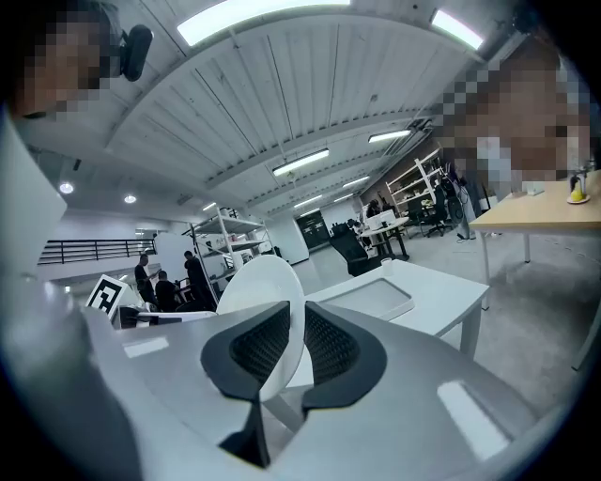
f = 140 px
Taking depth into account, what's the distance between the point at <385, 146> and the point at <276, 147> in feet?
11.2 ft
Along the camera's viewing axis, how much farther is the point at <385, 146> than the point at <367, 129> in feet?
3.5 ft
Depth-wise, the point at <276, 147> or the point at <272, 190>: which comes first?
The point at <276, 147>
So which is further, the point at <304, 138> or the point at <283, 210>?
The point at <283, 210>
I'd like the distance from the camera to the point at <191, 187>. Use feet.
6.7 ft
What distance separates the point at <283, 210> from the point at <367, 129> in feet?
11.5 ft
